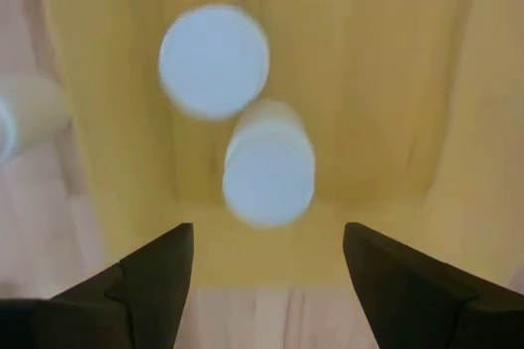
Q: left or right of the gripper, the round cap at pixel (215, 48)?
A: left
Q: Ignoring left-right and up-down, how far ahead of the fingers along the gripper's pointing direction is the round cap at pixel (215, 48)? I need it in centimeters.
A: ~1.9 centimetres
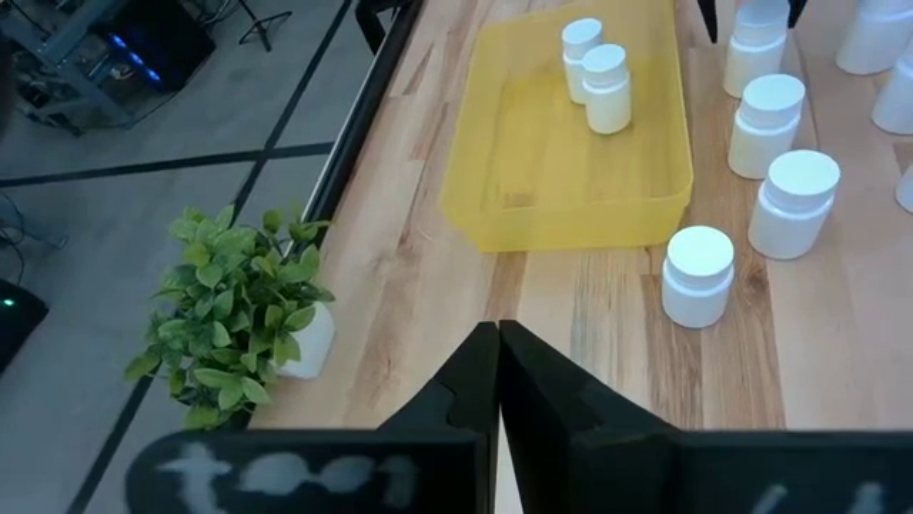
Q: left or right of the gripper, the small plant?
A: left
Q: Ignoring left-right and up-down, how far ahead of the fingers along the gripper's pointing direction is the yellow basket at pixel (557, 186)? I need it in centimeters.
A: ~32.6 centimetres
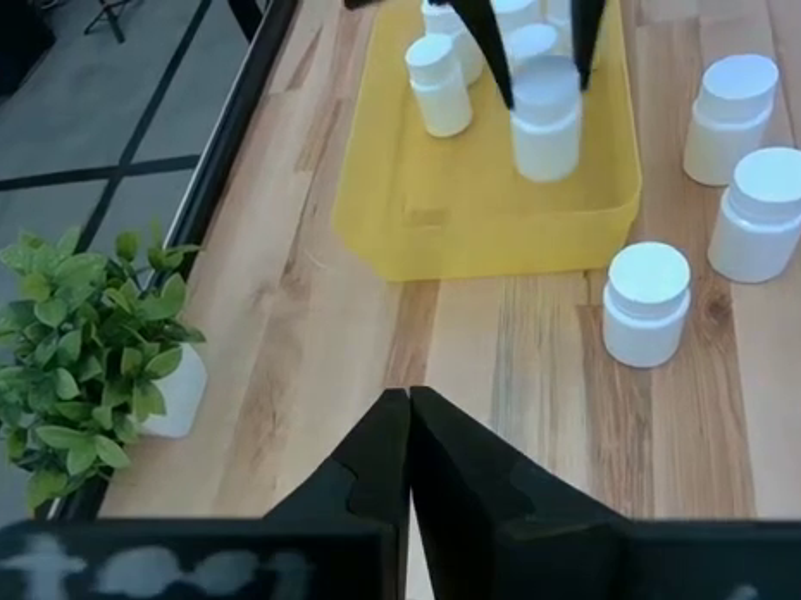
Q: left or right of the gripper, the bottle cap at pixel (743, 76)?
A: right
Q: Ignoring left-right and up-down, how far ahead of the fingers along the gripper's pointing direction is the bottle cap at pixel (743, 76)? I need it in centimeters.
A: ~23.6 centimetres
